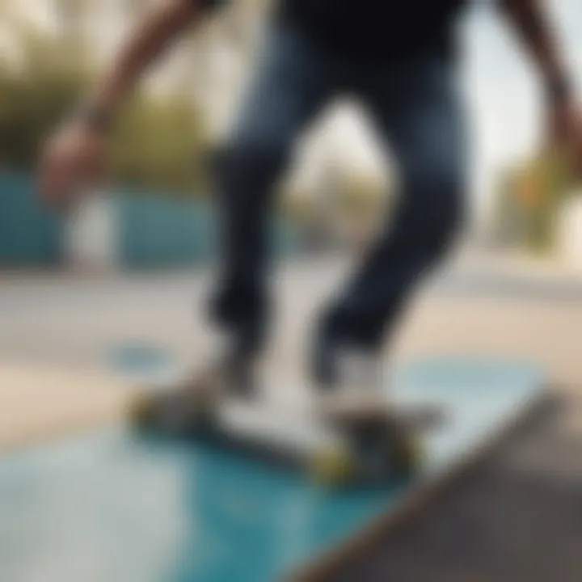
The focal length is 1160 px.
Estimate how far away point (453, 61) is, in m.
2.62
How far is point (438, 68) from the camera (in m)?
2.60
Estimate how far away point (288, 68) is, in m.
2.62
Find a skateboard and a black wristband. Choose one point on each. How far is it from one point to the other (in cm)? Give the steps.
Skateboard: at (295, 429), depth ~ 263.4 cm
Black wristband: at (95, 118), depth ~ 257.9 cm
Gap across the image ~ 82.9 cm
Depth gap = 263.4 - 257.9 = 5.5 cm
Distance = sqrt(gap across the image**2 + depth gap**2) = sqrt(82.9**2 + 5.5**2) = 83.1 cm
